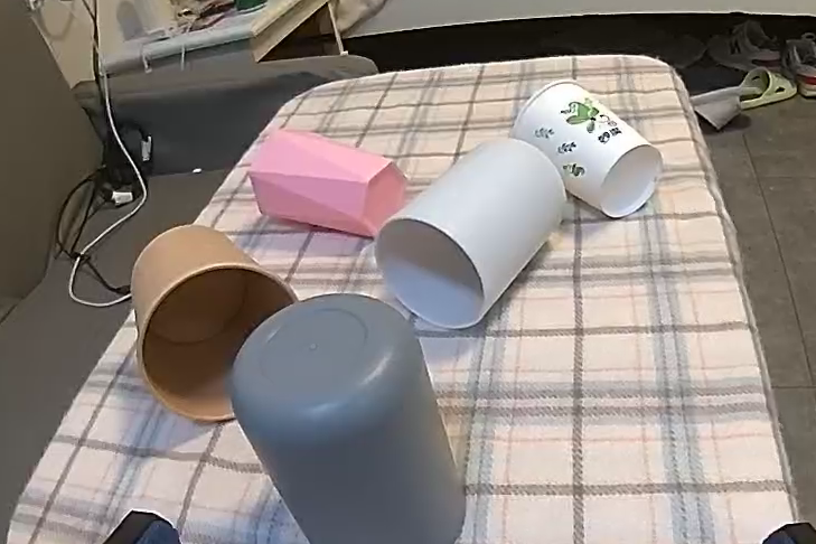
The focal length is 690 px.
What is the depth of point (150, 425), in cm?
35.4
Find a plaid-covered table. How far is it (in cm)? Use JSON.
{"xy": [618, 466], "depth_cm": 29.3}
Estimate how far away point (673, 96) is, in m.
0.560
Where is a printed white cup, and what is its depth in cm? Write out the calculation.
Location: (591, 147)
Edges: (531, 97), (647, 203)
Apparent size = √((647 − 531)² + (203 − 97)²) = 157 px
Physical size ≈ 10.2 cm
Distance = focal length × physical size / apparent size = 690 × 10.2 / 157 = 44.8 cm
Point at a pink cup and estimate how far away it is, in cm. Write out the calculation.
Location: (321, 180)
Edges: (316, 227), (334, 141)
Apparent size = √((334 − 316)² + (227 − 141)²) = 88 px
Physical size ≈ 5.9 cm
Distance = focal length × physical size / apparent size = 690 × 5.9 / 88 = 46.3 cm
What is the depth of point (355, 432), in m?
0.213
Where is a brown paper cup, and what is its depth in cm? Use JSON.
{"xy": [200, 320], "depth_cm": 40.2}
